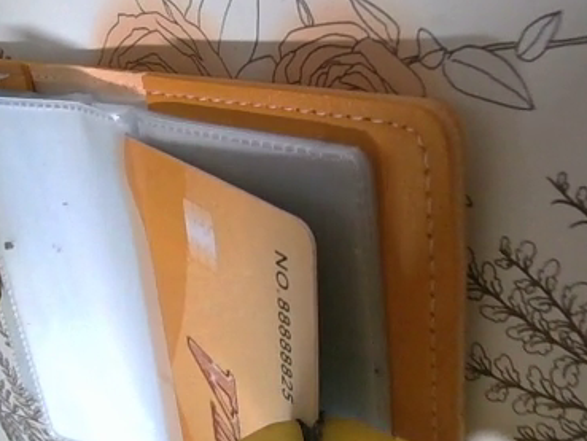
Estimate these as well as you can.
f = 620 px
Point x=268, y=373 is how far from the camera? [cm] -> 9.7cm
Point x=120, y=86 is how far from the camera? [cm] -> 11.2cm
Point x=345, y=113 is how far from the camera? [cm] -> 8.1cm
Point x=520, y=409 is how far from the camera? [cm] -> 8.8cm
Point x=336, y=105 is how far from the camera? [cm] -> 8.2cm
